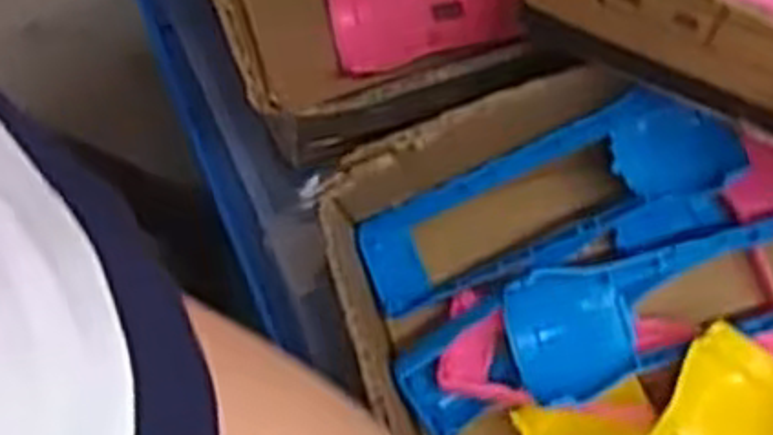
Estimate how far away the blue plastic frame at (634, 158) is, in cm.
48.6
